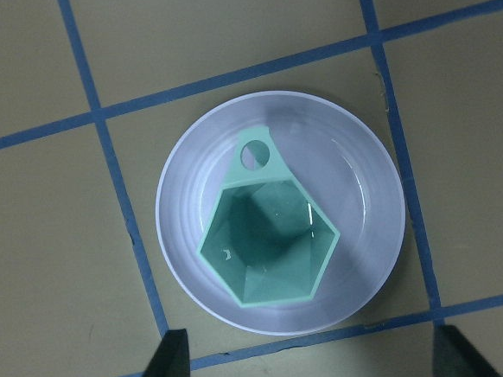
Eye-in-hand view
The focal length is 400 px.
Question: What's the forward offset of the plate seen at (340,162) from the fingertips along the tool axis? (in millimeters) A rough figure will do. Return JSON.
Answer: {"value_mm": 180}

Question: Do I correct left or right to get aligned with the plate seen at (340,162)? Return JSON.
Answer: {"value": "right"}

Question: As viewed from the wrist camera, by how much is the plate seen at (340,162) above or below the gripper's line? (in millimeters) A rough figure will do. Return JSON. Positive means down.
Answer: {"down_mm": -62}

